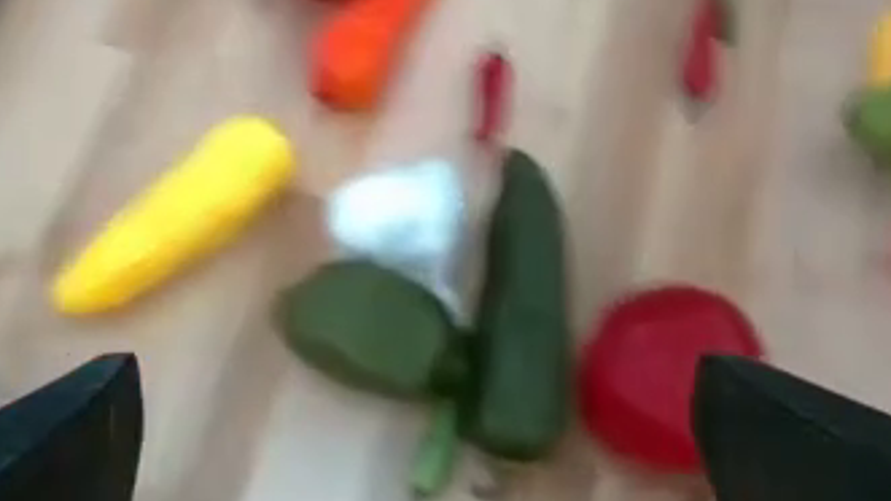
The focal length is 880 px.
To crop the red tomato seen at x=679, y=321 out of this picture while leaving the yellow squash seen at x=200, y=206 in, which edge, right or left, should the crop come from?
right

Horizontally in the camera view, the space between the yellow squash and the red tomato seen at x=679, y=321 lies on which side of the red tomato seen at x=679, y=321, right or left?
left

